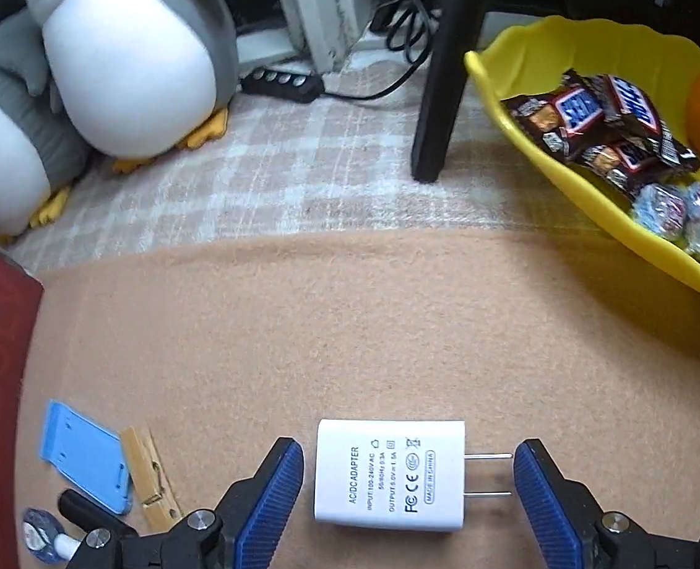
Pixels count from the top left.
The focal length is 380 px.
Which is more close to camera, pixel x=393, y=114 or pixel x=335, y=256?
Answer:
Pixel x=335, y=256 is in front.
Which is more close to camera, pixel x=426, y=91 or pixel x=221, y=482?
Answer:
Pixel x=221, y=482 is in front.
Which is more close to camera, pixel x=364, y=552 or pixel x=305, y=266?
Answer:
Pixel x=364, y=552 is in front.
How far is pixel x=393, y=114 away from pixel x=182, y=393?
Answer:
18.6 centimetres or so.
Checking: how far is pixel x=305, y=266 from pixel x=426, y=91?
Answer:
They're about 9.6 centimetres apart.
What is the distance between the camera and pixel x=182, y=393?
Answer:
Estimated at 15.5 centimetres.
Estimate how far pixel x=335, y=256 lies from pixel x=364, y=552 in the physical scene.
Answer:
Around 12.2 centimetres, point to point.
